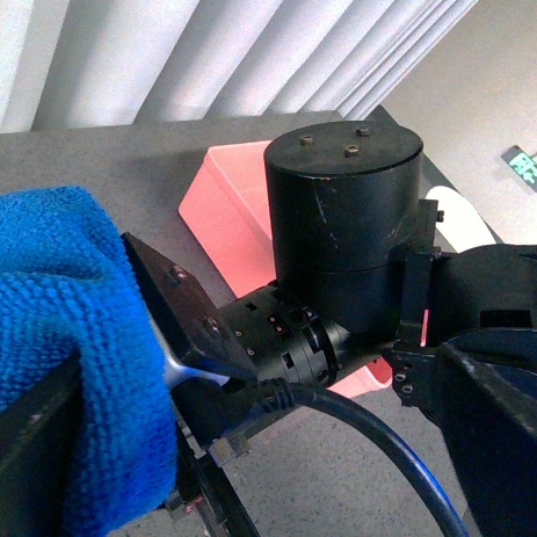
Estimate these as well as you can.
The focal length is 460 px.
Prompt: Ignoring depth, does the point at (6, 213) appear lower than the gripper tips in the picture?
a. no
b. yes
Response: a. no

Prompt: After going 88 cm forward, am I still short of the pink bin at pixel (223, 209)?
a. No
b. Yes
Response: a. No

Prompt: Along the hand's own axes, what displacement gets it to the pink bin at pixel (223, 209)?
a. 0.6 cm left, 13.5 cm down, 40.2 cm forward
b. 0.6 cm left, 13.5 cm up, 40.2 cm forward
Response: a. 0.6 cm left, 13.5 cm down, 40.2 cm forward

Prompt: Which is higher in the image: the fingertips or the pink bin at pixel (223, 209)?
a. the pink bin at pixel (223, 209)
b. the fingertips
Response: a. the pink bin at pixel (223, 209)

